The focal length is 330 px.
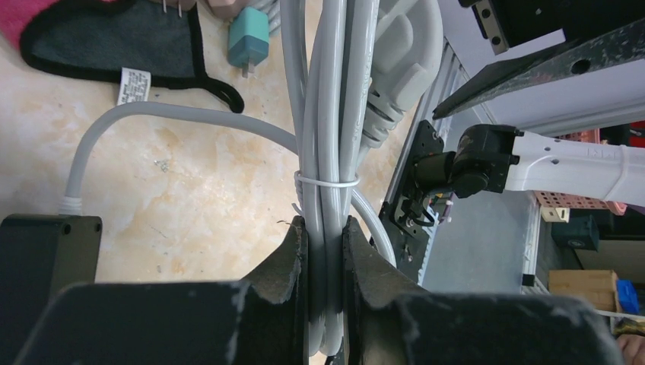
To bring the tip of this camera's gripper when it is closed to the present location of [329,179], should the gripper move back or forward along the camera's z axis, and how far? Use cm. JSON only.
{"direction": "back", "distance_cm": 3.6}

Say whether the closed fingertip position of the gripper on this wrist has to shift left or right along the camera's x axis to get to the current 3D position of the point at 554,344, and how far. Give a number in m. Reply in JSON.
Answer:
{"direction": "right", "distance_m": 0.021}

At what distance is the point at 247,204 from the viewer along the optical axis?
13.14 inches

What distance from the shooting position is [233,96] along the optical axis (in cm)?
32.4

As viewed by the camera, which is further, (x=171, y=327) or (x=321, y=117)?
(x=321, y=117)

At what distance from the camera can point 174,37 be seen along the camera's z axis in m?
0.294

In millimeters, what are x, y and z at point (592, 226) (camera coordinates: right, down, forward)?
(2700, 454, 3320)

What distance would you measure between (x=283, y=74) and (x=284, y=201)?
0.147m

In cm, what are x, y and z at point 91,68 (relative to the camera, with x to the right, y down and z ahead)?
(-18.2, -8.8, 25.1)

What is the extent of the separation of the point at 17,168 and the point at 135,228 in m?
0.084

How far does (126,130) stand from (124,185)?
0.045 meters

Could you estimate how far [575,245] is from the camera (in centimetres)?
344.0

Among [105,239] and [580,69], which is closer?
[580,69]

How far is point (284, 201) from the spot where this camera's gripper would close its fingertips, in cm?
22.0

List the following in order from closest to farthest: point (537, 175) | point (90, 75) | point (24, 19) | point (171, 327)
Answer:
point (171, 327)
point (24, 19)
point (90, 75)
point (537, 175)

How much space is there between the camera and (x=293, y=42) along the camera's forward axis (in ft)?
0.357

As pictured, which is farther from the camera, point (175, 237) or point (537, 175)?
point (537, 175)

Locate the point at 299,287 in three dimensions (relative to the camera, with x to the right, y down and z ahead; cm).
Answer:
(-0.6, 2.4, 7.3)

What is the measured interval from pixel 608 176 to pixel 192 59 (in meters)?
0.454

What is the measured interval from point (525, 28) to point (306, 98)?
7.75 inches

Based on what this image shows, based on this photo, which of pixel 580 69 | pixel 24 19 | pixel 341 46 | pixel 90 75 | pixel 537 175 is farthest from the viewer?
pixel 537 175

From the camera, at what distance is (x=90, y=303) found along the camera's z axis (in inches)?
1.29

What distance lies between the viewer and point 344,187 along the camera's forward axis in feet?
0.387

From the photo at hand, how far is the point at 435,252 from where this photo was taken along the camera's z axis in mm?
550

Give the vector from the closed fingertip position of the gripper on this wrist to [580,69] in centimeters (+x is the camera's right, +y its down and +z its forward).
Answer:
(14.3, -8.3, 3.4)

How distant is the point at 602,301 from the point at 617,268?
1.267 meters

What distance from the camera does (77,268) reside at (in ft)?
0.658
